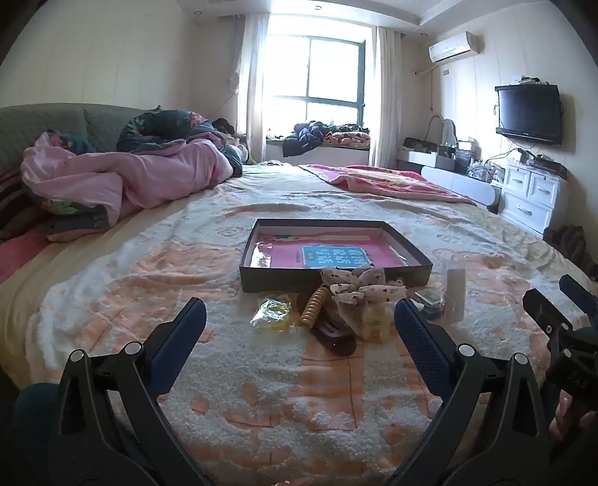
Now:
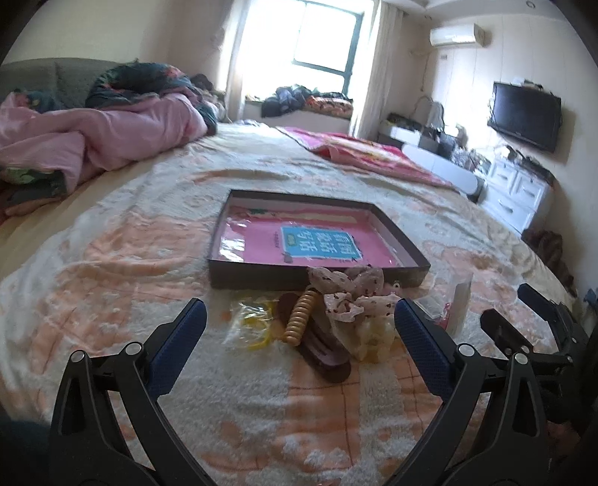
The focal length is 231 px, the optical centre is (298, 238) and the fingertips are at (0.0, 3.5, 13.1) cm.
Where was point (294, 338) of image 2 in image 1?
[308, 320]
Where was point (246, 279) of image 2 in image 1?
[271, 283]
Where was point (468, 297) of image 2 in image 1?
[463, 283]
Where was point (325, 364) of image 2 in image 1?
[332, 337]
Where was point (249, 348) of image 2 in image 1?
[271, 328]
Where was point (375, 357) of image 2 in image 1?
[378, 337]
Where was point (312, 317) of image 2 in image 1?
[324, 308]
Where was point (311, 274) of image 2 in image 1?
[322, 274]
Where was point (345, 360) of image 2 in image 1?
[349, 334]
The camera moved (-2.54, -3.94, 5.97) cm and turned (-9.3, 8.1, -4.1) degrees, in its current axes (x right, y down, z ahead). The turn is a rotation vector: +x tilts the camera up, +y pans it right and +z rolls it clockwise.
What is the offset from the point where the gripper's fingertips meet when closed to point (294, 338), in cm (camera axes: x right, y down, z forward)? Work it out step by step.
Same point in image 1: (308, 320)
Lens distortion: small
Without the rotation = (308, 320) rotated by (9.3, -8.1, 4.1) degrees = (271, 279)
Parallax in y = 279 − 338 = -59 px
Pixels from centre = 279 − 238 = 41 px
Depth = (focal length × move down − pixels from centre × move ahead) / parallax = (231 × (-3.94) − 41 × 5.97) / (-59) = (-910.14 − 244.77) / (-59) = -1154.91 / (-59) = 19.6 cm
Right of the camera ≈ -0.3 cm
Down from the camera ≈ 9.1 cm
From the fingertips = (right, down, depth) − fingertips = (-0.3, 9.1, 19.6) − (0.0, 3.5, 13.1) = (-0.3, 5.6, 6.5) cm
Would closing now pinch that exact spot? no
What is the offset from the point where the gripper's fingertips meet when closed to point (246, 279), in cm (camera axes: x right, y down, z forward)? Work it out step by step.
Same point in image 1: (271, 283)
Lens distortion: small
Without the rotation = (271, 283) rotated by (9.3, -8.1, 4.1) degrees = (236, 242)
Parallax in y = 242 − 279 = -37 px
Pixels from centre = 242 − 238 = 4 px
Depth = (focal length × move down − pixels from centre × move ahead) / parallax = (231 × (-3.94) − 4 × 5.97) / (-37) = (-910.14 − 23.88) / (-37) = -934.02 / (-37) = 25.2 cm
Right of the camera ≈ -5.8 cm
Down from the camera ≈ 4.6 cm
From the fingertips = (right, down, depth) − fingertips = (-5.8, 4.6, 25.2) − (0.0, 3.5, 13.1) = (-5.8, 1.1, 12.1) cm
Would closing now pinch that exact spot? no
